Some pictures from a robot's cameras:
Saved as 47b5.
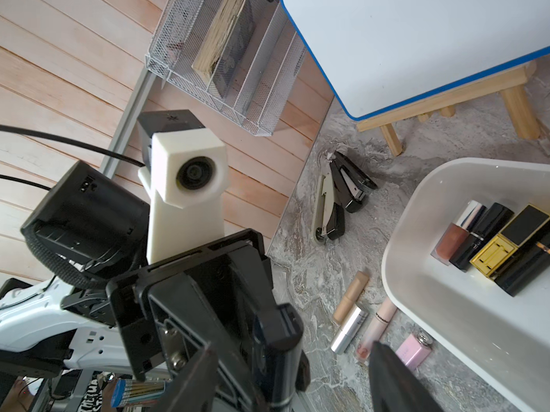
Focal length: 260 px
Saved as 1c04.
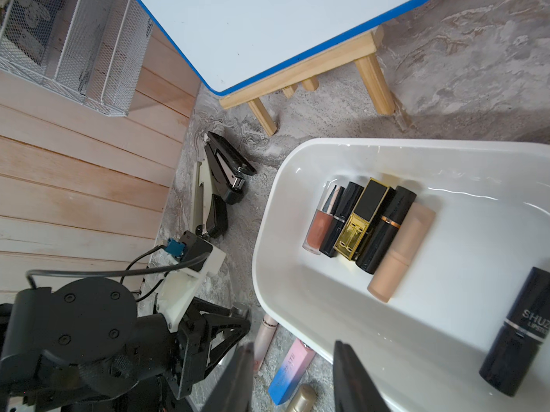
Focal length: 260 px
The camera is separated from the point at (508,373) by 6.0 in.
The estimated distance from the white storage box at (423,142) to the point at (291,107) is 9.9 in.
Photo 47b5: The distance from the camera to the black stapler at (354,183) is 18.9 in.
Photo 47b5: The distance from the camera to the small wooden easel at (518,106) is 9.8 in.
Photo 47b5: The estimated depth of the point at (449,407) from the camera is 9.6 in.
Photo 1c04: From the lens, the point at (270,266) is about 10.8 in away.
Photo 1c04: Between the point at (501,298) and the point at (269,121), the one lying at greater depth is the point at (269,121).
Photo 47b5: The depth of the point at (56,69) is 23.2 in.
